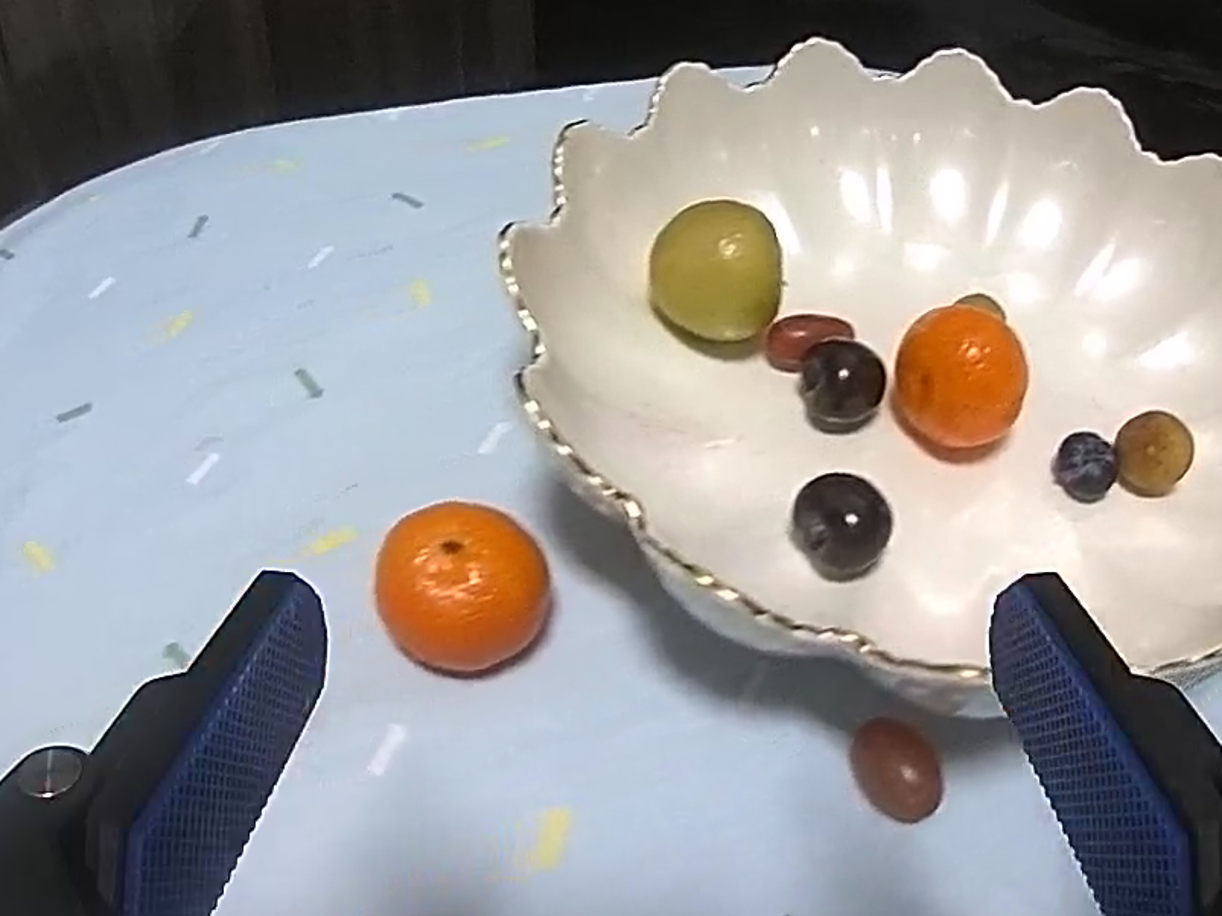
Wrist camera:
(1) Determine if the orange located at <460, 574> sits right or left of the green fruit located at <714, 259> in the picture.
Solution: left
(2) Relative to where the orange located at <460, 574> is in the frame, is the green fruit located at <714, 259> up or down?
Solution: up
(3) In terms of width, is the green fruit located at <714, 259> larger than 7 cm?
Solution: nope
